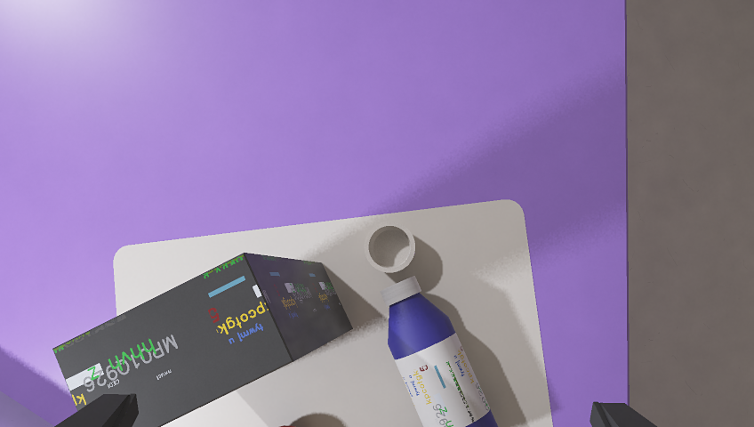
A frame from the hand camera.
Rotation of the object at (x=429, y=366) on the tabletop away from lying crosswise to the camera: 66 deg
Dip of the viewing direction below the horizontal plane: 82 deg
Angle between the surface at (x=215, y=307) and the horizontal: 0 deg
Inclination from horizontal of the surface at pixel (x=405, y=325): 30 deg
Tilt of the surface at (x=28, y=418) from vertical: 0 deg
